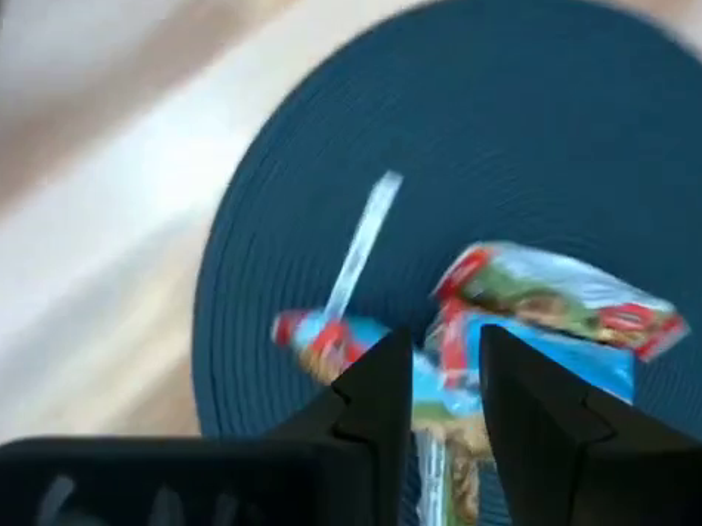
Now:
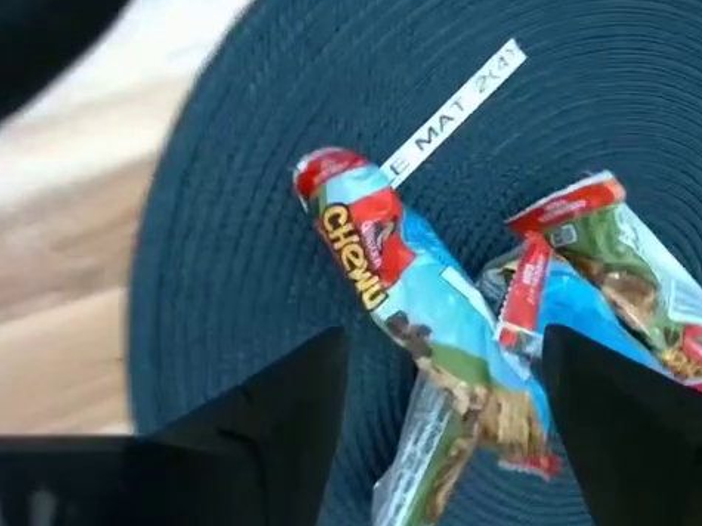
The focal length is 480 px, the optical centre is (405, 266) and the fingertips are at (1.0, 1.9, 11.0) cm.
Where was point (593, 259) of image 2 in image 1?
[499, 298]
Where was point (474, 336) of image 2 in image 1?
[429, 390]
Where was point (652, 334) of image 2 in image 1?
[573, 328]
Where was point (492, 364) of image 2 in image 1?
[448, 404]
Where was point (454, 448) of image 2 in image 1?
[458, 464]
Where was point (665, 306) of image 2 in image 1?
[578, 301]
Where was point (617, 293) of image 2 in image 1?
[530, 312]
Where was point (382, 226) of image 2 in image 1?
[339, 342]
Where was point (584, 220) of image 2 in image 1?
[482, 275]
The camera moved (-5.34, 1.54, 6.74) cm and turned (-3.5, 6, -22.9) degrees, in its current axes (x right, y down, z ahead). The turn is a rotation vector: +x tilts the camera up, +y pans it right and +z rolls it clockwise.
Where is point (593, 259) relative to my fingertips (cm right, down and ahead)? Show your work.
Same point in image 1: (499, 298)
Lens distortion: small
Corrected for the turn = (499, 298) rotated by (3.5, -6, 22.9) degrees = (435, 293)
Disparity in x = 435 - 593 = -158 px
Pixels from centre = 435 - 405 = 30 px
Depth = (focal length · move right - pixels from centre · move ahead) / disparity = (480 · (-5.34) - 30 · 6.74) / (-158) = (-2563.2 - 202.2) / (-158) = -2765.4 / (-158) = 17.5 cm
Right of the camera = (x - centre x) · depth / focal length = (593 - 405) · 17.5 / 480 = 6.9 cm
Down from the camera = (y - centre y) · depth / focal length = (259 - 266) · 17.5 / 480 = -0.3 cm
From the fingertips = (right, down, depth) - fingertips = (6.9, -0.3, 17.5) - (1.0, 1.9, 11.0) = (5.9, -2.2, 6.5) cm
Between the fingers? no
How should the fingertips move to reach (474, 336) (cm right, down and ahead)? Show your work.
Same point in image 1: (429, 390)
Lens distortion: small
Corrected for the turn = (429, 390) rotated by (3.5, -6, 22.9) degrees = (336, 350)
Disparity in x = 336 - 474 = -138 px
Pixels from centre = 336 - 405 = -69 px
Depth = (focal length · move right - pixels from centre · move ahead) / disparity = (480 · (-5.34) - (-69) · 6.74) / (-138) = (-2563.2 - (-465.06)) / (-138) = -2098.14 / (-138) = 15.2 cm
Right of the camera = (x - centre x) · depth / focal length = (474 - 405) · 15.2 / 480 = 2.2 cm
Down from the camera = (y - centre y) · depth / focal length = (336 - 266) · 15.2 / 480 = 2.2 cm
From the fingertips = (right, down, depth) - fingertips = (2.2, 2.2, 15.2) - (1.0, 1.9, 11.0) = (1.2, 0.3, 4.2) cm
Between the fingers? no
